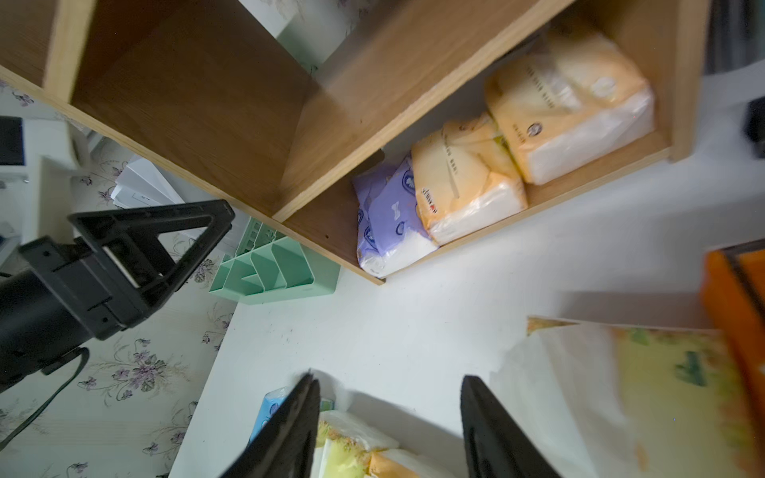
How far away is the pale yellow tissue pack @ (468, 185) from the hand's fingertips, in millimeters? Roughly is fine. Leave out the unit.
193
